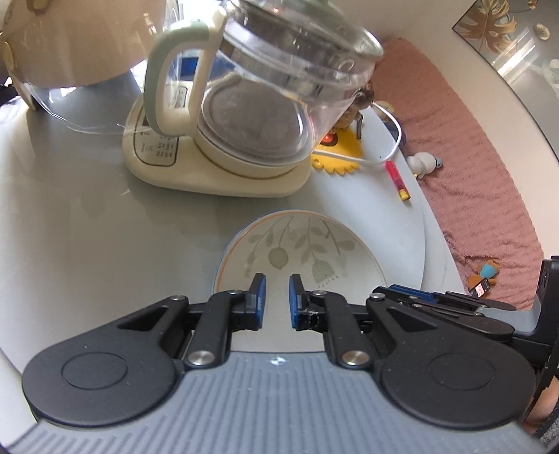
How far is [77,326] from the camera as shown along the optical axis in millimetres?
172

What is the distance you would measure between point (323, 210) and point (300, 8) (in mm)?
252

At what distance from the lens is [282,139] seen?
11.40 inches

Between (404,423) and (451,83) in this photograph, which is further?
(451,83)

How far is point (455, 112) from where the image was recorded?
3.997 ft

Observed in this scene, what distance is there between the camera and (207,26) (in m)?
0.161

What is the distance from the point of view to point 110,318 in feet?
0.625

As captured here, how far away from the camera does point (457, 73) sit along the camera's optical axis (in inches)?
49.39

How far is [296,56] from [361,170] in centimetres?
29.5

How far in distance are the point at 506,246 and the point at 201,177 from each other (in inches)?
58.48

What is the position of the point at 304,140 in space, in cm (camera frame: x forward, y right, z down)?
(30.2, 2.9, -9.6)

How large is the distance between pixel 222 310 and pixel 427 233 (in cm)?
49.5

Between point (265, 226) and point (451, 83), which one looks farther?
point (451, 83)

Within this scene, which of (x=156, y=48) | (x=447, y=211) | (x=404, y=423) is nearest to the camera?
(x=404, y=423)

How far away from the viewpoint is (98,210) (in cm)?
23.3

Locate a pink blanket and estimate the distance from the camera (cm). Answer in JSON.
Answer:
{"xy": [472, 175], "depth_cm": 115.5}

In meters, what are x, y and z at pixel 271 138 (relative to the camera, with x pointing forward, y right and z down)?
(0.284, -0.008, -0.092)

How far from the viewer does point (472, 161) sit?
115.5 cm
